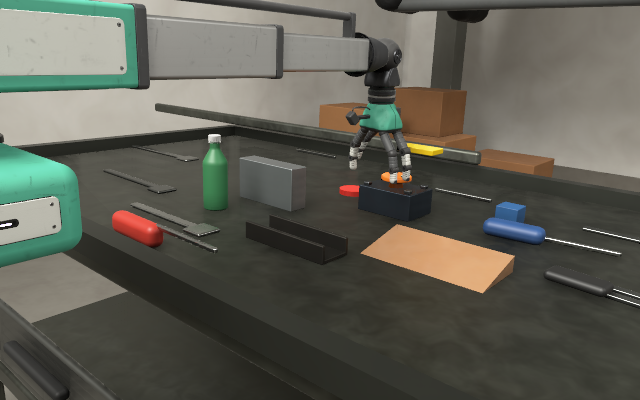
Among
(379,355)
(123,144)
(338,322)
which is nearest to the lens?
(379,355)

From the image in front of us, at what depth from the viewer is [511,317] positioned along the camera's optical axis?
0.760 metres

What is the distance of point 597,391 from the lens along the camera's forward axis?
1.956ft

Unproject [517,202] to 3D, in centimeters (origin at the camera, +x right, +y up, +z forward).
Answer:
(51.0, -0.6, 137.5)

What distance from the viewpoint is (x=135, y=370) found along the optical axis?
154.3 centimetres

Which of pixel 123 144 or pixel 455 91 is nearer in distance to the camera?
pixel 123 144

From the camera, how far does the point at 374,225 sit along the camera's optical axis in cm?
114.9

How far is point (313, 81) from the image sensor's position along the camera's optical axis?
5.149 meters

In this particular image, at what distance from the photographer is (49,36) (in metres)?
0.530

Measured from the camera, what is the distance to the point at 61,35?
0.539 metres

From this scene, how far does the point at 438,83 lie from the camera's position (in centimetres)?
512.3

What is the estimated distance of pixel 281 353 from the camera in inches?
24.42

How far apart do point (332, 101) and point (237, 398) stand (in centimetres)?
428.9

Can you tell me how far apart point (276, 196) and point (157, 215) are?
0.271m

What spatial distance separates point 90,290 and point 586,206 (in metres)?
2.334

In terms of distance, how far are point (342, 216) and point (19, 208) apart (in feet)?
2.611

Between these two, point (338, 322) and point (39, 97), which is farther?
point (39, 97)

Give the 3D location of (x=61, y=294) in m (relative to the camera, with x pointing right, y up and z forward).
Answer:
(-1.291, -0.472, 2.657)

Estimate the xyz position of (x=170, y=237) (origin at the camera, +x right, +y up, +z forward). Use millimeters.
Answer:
(-290, -73, 1033)

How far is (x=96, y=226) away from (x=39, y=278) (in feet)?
7.254

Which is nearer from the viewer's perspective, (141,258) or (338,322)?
(338,322)

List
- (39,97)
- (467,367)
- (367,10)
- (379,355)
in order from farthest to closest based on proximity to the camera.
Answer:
(367,10)
(39,97)
(467,367)
(379,355)

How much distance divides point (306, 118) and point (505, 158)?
1895 millimetres
